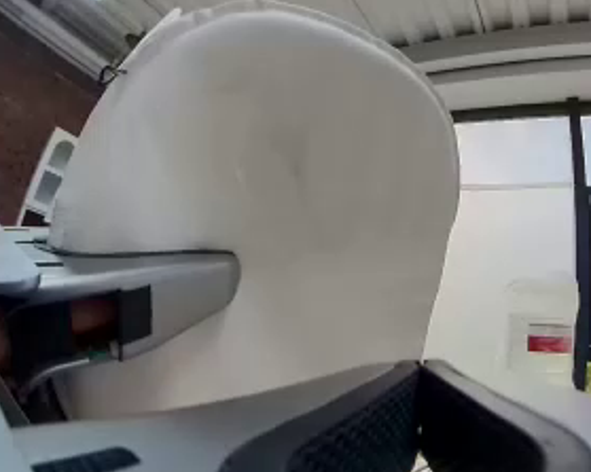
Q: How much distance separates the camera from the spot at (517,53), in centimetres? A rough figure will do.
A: 134 centimetres.
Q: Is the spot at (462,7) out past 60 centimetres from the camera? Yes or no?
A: Yes.
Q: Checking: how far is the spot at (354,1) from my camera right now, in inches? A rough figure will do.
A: 66 inches.
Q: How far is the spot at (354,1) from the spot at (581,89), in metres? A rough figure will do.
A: 1.52 metres.
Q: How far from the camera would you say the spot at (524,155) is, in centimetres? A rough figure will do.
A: 155 centimetres.
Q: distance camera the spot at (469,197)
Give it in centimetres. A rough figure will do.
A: 174 centimetres.
